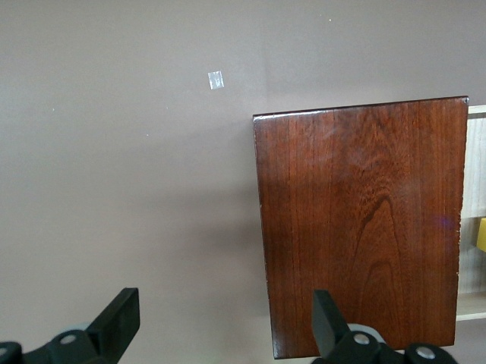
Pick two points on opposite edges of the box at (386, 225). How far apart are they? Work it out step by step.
Physical span ≈ 25.5 cm
Edge pixels: (262, 236), (460, 220)
Span in the image = √((460 − 262)² + (236 − 220)²) = 199 px
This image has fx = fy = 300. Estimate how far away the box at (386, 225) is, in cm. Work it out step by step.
Distance = focal length × physical span / span in the image = 300 × 25.5 / 199 = 38.4 cm
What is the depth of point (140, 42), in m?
0.529
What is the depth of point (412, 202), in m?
0.369
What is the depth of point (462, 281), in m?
0.493
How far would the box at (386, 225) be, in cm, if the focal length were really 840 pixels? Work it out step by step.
Distance = focal length × physical span / span in the image = 840 × 25.5 / 199 = 107.6 cm
